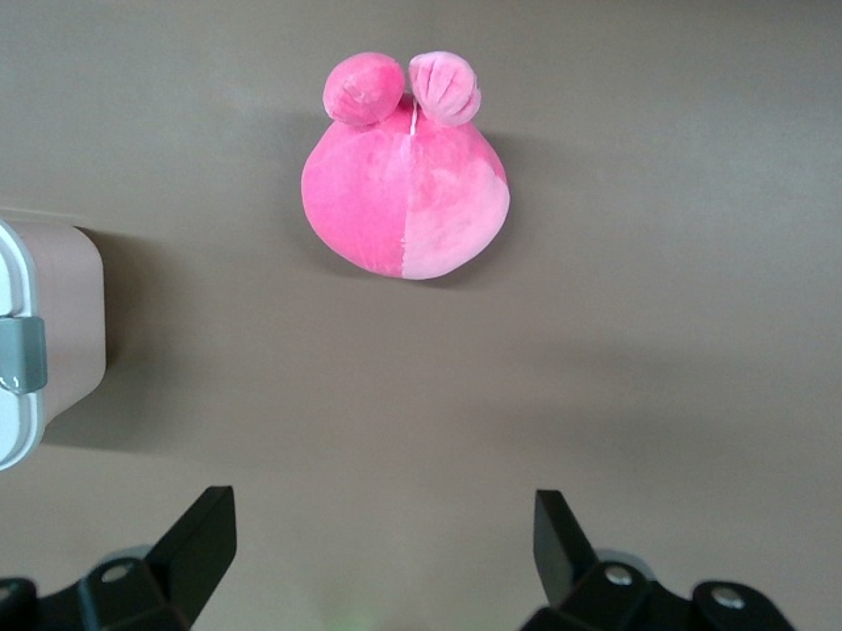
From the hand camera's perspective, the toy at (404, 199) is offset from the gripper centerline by 12.4 cm up.
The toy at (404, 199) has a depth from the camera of 39.4 cm.
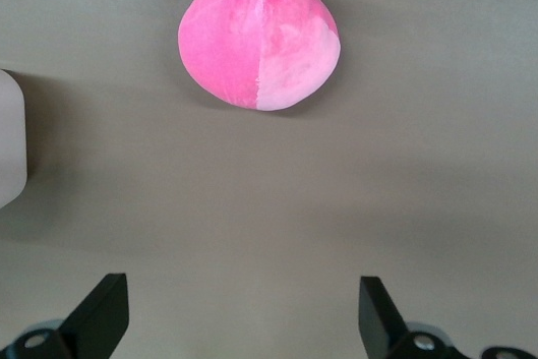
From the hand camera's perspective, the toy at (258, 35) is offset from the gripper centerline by 13.8 cm up.
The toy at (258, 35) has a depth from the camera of 38.4 cm.
